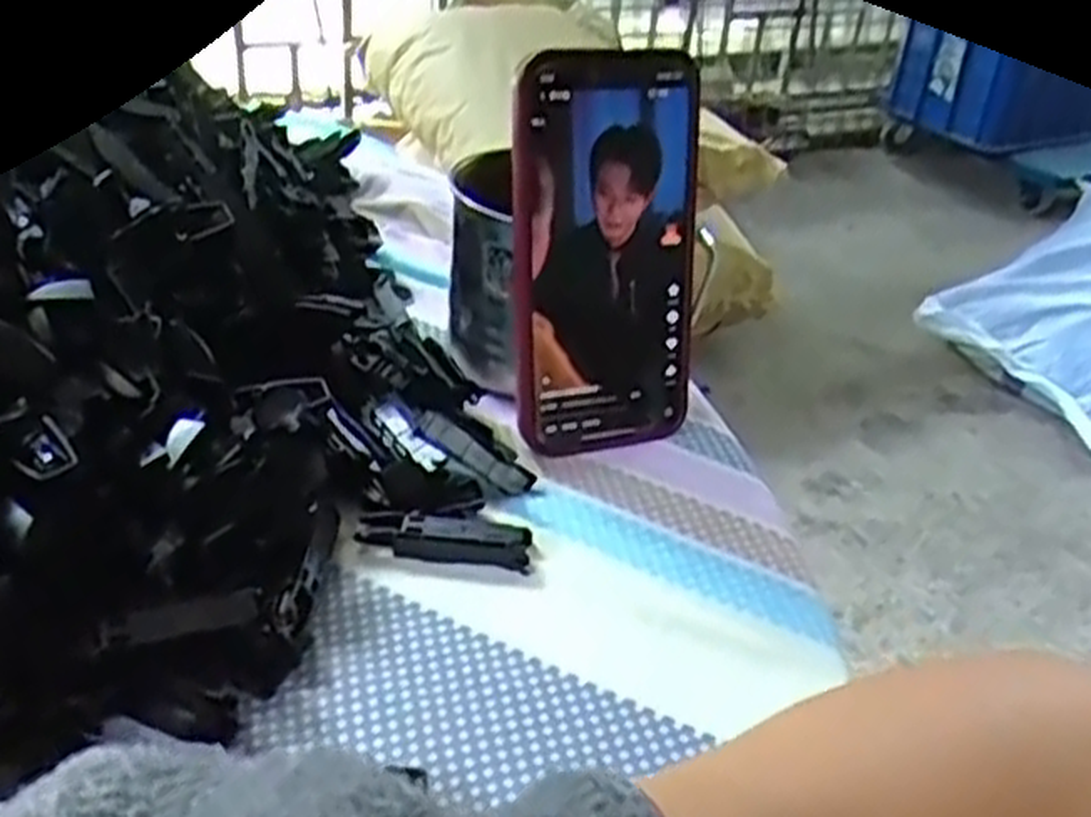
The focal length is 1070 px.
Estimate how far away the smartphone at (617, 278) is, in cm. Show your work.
Edges: (604, 49), (604, 449)
Physical size parallel to the image plane ~ 16.0 cm
Apparent size = 449 - 49 = 400 px
Distance from the camera = focal length * physical size / apparent size = 1070 * 16.0 / 400 = 42.8 cm
